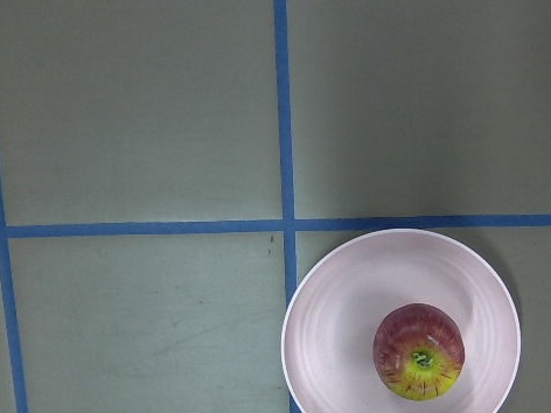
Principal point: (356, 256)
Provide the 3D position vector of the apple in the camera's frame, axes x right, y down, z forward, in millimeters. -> (46, 67, 406)
